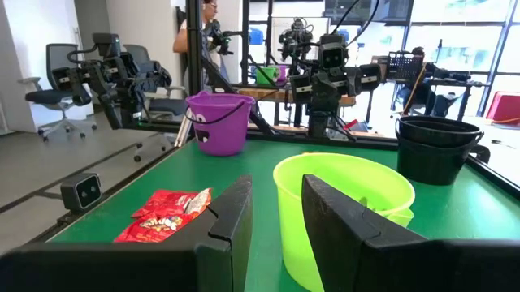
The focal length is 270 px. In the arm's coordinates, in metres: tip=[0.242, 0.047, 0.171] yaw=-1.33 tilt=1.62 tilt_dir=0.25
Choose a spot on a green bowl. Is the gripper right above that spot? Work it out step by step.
Green bowl: at (294, 223)
Spot straight below the gripper: below the picture
Gap right in the picture ≈ 0.028 m
Gap up in the picture ≈ 0.126 m
Picture right, in the arm's axes = (cos(yaw), sin(yaw)) = (cos(-1.33), sin(-1.33)) = (0.238, -0.971)
Picture up, in the arm's axes = (-sin(yaw), cos(yaw)) = (0.971, 0.238)
Move = gap right × picture right + gap up × picture up = 0.028 × (0.238, -0.971) + 0.126 × (0.971, 0.238) = (0.129, 0.003) m
Target = tip + move = (0.242, 0.047) + (0.129, 0.003) = (0.371, 0.050) m
Length of the move = √(0.129² + 0.003²) = 0.129 m
Lined up (within 0.02 m)? 0.129 ≥ 0.02, so no
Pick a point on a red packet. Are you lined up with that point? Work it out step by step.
Red packet: at (166, 212)
Spot straight below the gripper: below the picture
Gap right in the picture ≈ -0.139 m
Gap up in the picture ≈ 0.236 m
Picture right, in the arm's axes = (cos(yaw), sin(yaw)) = (cos(-1.33), sin(-1.33)) = (0.238, -0.971)
Picture up, in the arm's axes = (-sin(yaw), cos(yaw)) = (0.971, 0.238)
Move = gap right × picture right + gap up × picture up = -0.139 × (0.238, -0.971) + 0.236 × (0.971, 0.238) = (0.196, 0.191) m
Target = tip + move = (0.242, 0.047) + (0.196, 0.191) = (0.438, 0.238) m
Length of the move = √(0.196² + 0.191²) = 0.274 m
Lined up (within 0.02 m)? 0.274 ≥ 0.02, so no
